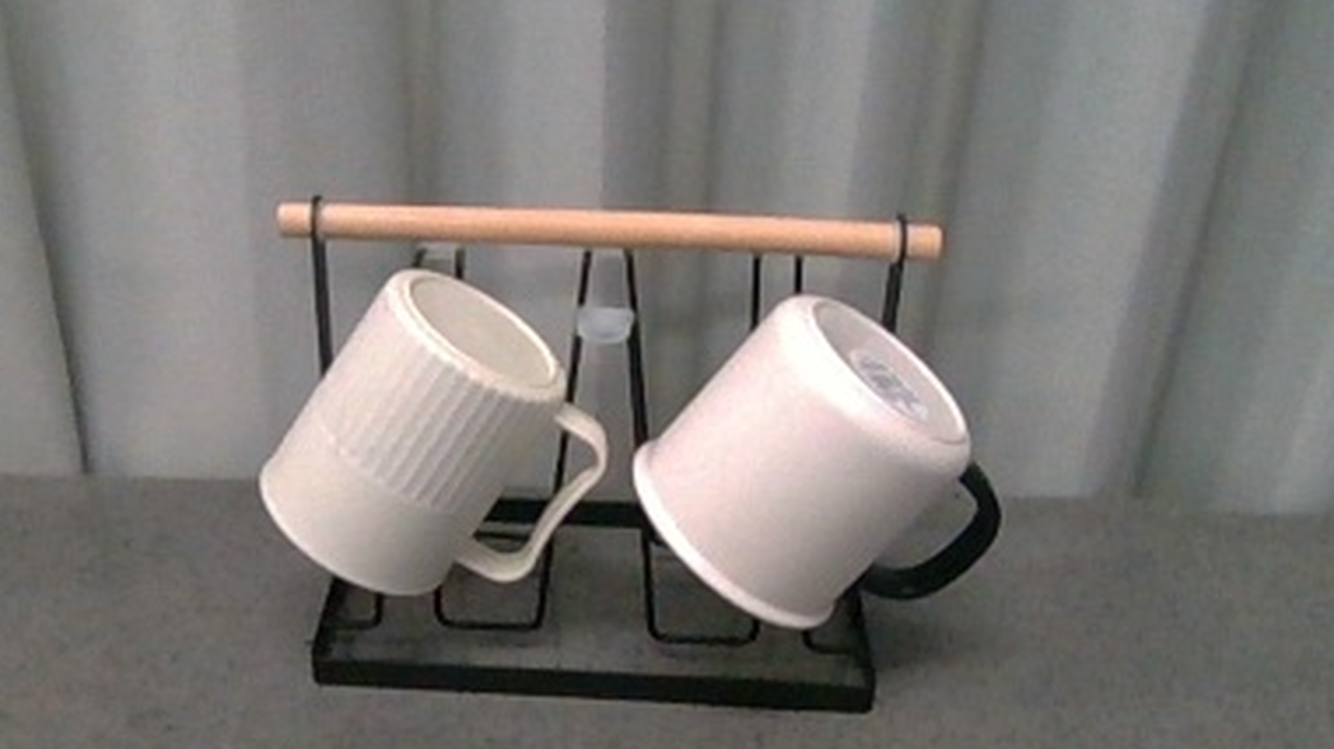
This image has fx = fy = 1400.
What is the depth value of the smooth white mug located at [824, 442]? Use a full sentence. The smooth white mug located at [824, 442] lies at roughly 463 millimetres from the camera.
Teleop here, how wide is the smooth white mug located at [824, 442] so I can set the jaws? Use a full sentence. The smooth white mug located at [824, 442] is approximately 109 millimetres in width.
